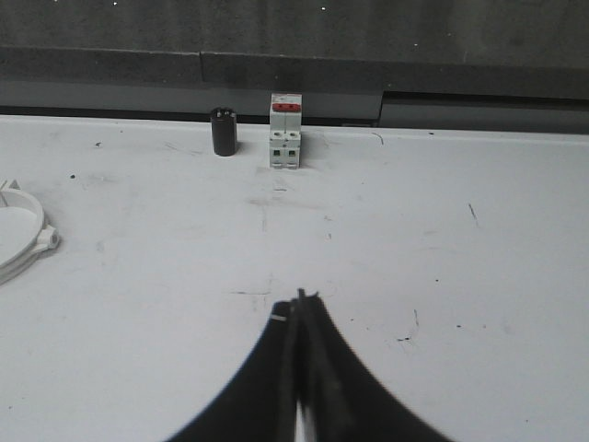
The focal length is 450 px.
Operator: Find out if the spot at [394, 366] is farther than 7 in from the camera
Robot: Yep.
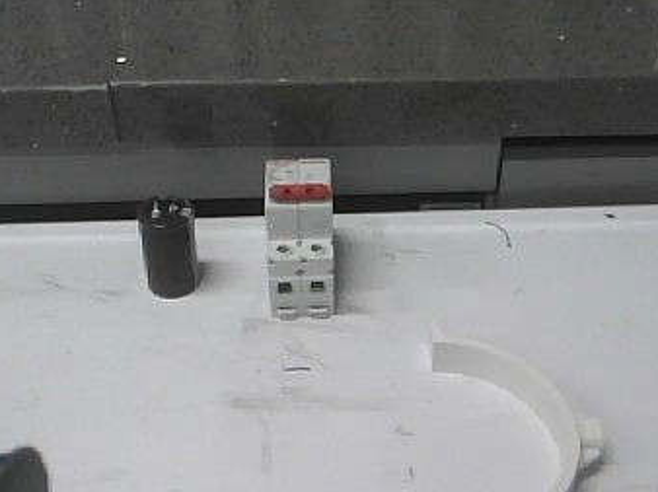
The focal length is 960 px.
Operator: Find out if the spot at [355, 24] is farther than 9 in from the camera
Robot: Yep.
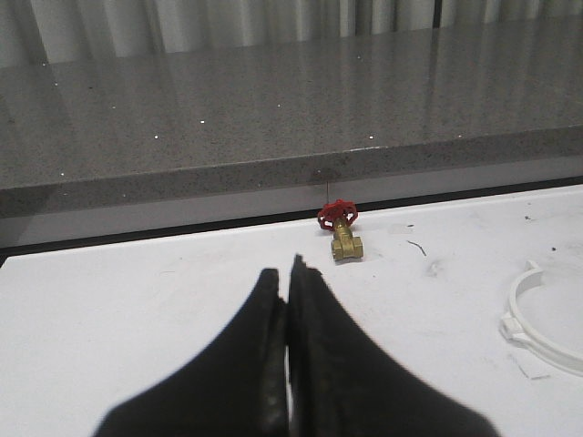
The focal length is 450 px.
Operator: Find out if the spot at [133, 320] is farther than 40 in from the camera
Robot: Nope.
